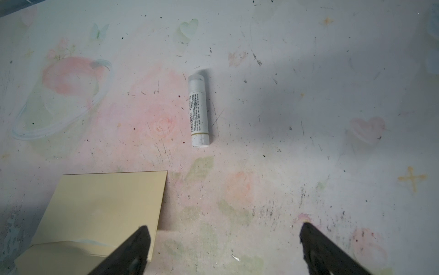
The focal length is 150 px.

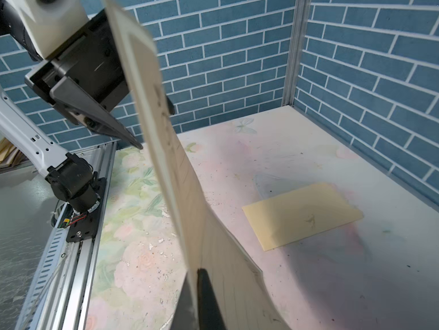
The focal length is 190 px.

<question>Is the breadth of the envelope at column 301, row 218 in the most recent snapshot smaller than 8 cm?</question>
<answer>nope</answer>
